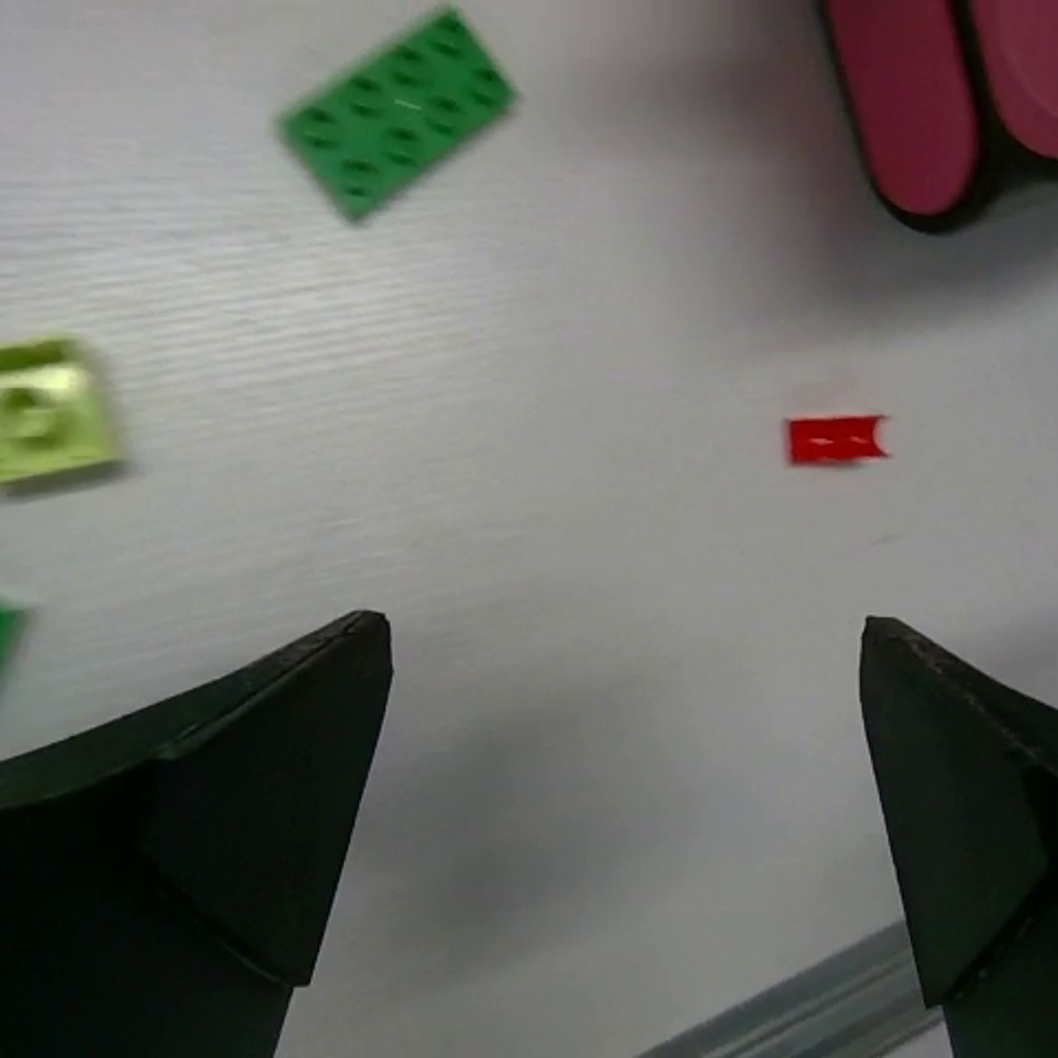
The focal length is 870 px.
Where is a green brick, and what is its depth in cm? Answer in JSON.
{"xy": [400, 111], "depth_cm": 25.5}
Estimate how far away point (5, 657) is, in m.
0.226
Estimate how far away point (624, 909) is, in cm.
30.3
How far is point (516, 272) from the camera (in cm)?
27.5
